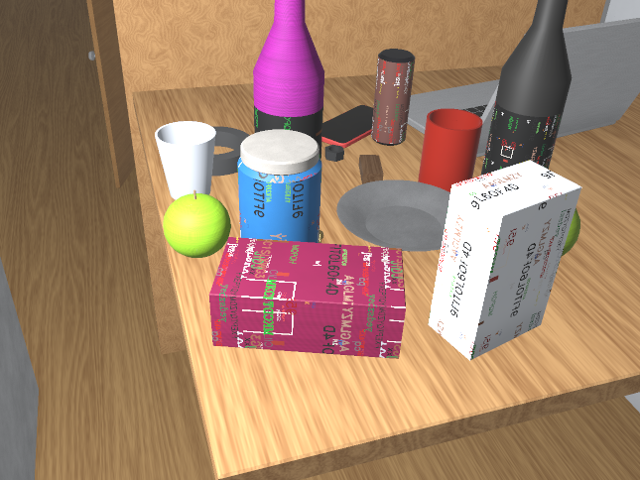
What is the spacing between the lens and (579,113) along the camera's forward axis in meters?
0.997

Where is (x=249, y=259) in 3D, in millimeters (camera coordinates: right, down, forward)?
(-67, 18, 611)

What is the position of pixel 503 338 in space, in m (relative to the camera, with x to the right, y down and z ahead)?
(0.174, 0.094, 0.610)

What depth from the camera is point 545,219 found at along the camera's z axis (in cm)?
54.6

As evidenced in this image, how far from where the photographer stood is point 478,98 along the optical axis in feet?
3.689

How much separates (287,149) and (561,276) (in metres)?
0.335

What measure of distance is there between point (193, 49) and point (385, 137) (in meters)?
0.421

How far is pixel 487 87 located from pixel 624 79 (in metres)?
0.253

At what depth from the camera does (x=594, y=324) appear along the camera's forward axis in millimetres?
645

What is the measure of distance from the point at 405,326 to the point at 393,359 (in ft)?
0.160

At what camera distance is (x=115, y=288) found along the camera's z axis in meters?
1.720

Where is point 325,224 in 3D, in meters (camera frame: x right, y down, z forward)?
(0.007, -0.019, 0.784)

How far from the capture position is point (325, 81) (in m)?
1.199

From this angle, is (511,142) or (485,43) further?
(485,43)

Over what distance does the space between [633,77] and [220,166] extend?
0.644 metres

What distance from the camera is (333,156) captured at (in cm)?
92.2

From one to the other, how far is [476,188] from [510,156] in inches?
8.52

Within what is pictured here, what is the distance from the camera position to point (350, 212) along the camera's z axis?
2.566ft

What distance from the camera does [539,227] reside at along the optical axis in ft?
1.795
